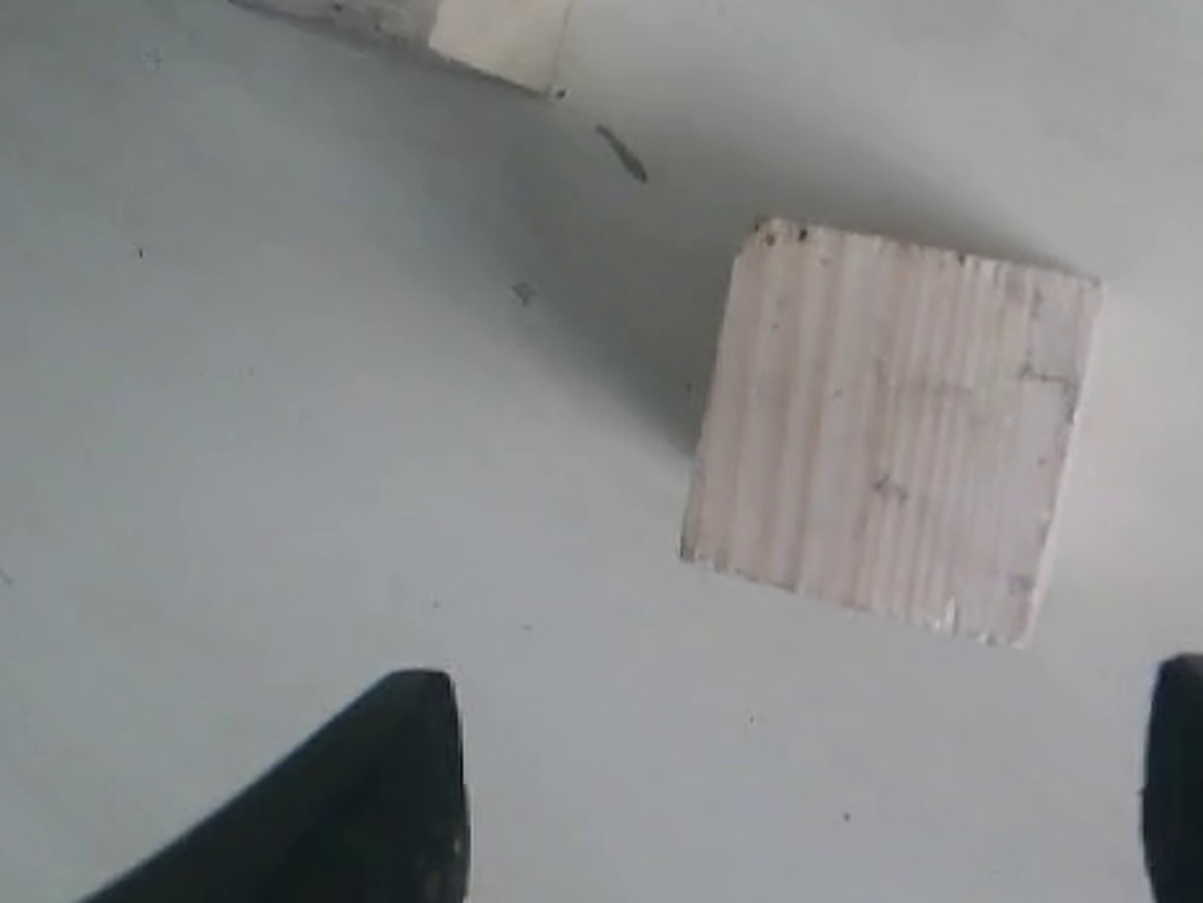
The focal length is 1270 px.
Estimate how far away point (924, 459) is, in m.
0.170
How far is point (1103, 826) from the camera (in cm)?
21.3
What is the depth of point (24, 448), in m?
0.277
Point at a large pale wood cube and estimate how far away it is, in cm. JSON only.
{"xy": [883, 454], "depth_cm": 17.1}
